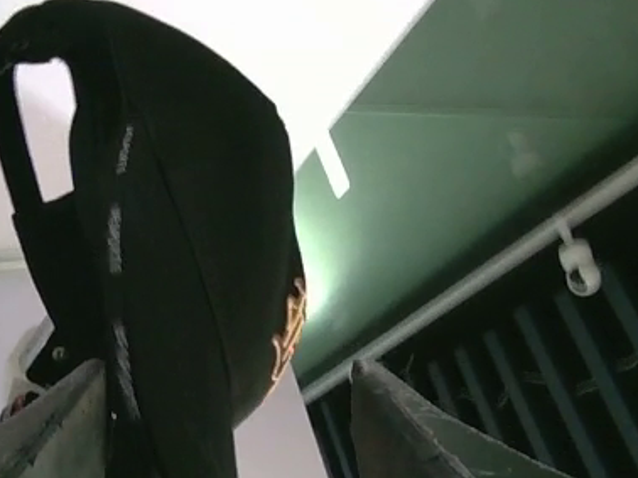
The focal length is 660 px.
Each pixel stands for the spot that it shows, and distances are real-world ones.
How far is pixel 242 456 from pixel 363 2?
642 millimetres

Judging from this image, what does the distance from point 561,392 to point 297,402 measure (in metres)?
1.10

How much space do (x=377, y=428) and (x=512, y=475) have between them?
4.2cm

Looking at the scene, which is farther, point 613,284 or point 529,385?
point 529,385

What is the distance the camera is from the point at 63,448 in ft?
0.33

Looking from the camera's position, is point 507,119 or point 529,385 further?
point 529,385

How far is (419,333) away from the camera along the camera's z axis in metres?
2.27

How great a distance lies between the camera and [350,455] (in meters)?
2.83

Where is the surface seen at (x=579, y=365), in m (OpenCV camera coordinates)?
(0.722, 0.356, 1.898)

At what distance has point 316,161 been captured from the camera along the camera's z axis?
1.12 metres

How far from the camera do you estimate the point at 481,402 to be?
214.5 cm

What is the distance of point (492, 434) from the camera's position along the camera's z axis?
6.966 ft

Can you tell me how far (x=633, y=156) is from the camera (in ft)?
5.15

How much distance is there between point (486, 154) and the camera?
52.63 inches

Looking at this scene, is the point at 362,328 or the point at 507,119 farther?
the point at 362,328

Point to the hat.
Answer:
(176,274)

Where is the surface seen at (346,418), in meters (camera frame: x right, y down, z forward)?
(0.118, 0.771, 2.814)

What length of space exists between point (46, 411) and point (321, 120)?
829 mm
